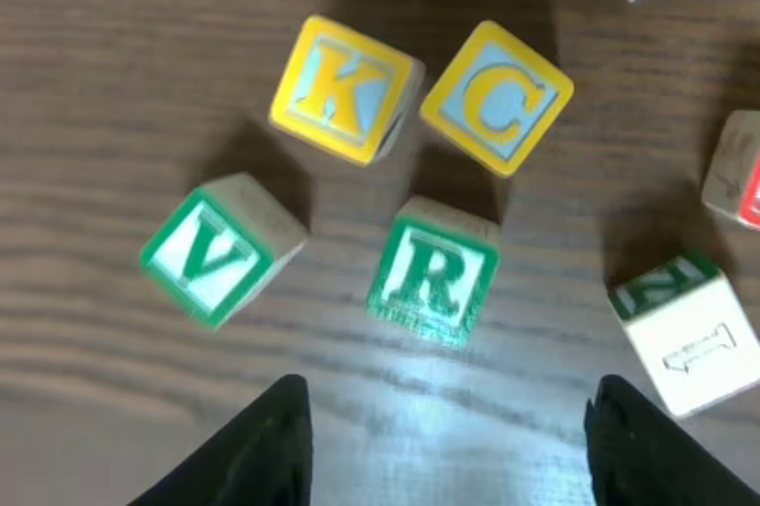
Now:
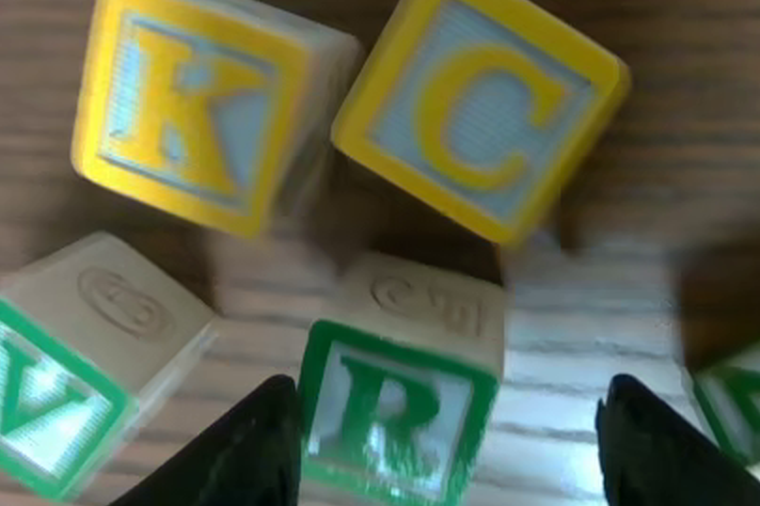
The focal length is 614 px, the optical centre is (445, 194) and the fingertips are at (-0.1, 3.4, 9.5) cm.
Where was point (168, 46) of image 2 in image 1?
[336, 53]
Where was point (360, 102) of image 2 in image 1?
[437, 91]
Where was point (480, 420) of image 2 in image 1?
[487, 279]
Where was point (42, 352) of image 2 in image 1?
[227, 225]
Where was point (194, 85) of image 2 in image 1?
[347, 76]
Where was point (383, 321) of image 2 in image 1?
[435, 219]
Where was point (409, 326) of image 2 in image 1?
[450, 223]
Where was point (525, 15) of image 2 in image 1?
[527, 54]
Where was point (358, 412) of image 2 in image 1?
[415, 272]
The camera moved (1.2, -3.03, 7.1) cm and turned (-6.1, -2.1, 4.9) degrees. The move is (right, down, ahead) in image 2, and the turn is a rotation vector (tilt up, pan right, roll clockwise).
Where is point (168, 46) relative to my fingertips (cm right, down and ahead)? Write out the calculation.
Match in image 1: (336, 53)
Lens distortion: small
With the camera's turn undone = (336, 53) rotated by (6.1, 2.1, -4.9) degrees = (341, -7)
Parallax in x = 341 − 168 = 173 px
Pixels from centre = 341 − 445 = -104 px
Depth = (focal length × move right − pixels from centre × move ahead) ÷ parallax = (614 × 1.2 − (-104) × 7.1) ÷ 173 = (736.8 − (-738.4)) ÷ 173 = 1475.2 ÷ 173 = 8.5 cm
Right of the camera = (x − centre x) × depth ÷ focal length = (168 − 445) × 8.5 ÷ 614 = -3.8 cm
Down from the camera = (y − centre y) × depth ÷ focal length = (46 − 194) × 8.5 ÷ 614 = -2.0 cm
From the fingertips = (right, down, depth) − fingertips = (-3.8, -2.0, 8.5) − (-0.1, 3.4, 9.5) = (-3.7, -5.4, -1.0) cm
Between the fingers? no
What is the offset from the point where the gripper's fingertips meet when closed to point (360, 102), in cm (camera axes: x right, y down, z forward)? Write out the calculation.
Match in image 1: (437, 91)
Lens distortion: small
With the camera's turn undone = (437, 91) rotated by (6.1, 2.1, -4.9) degrees = (448, 23)
Parallax in x = 448 − 360 = 88 px
Pixels from centre = 448 − 445 = 3 px
Depth = (focal length × move right − pixels from centre × move ahead) ÷ parallax = (614 × 1.2 − 3 × 7.1) ÷ 88 = (736.8 − 21.3) ÷ 88 = 715.5 ÷ 88 = 8.1 cm
Right of the camera = (x − centre x) × depth ÷ focal length = (360 − 445) × 8.1 ÷ 614 = -1.1 cm
Down from the camera = (y − centre y) × depth ÷ focal length = (102 − 194) × 8.1 ÷ 614 = -1.2 cm
From the fingertips = (right, down, depth) − fingertips = (-1.1, -1.2, 8.1) − (-0.1, 3.4, 9.5) = (-1.0, -4.6, -1.4) cm
Between the fingers? no
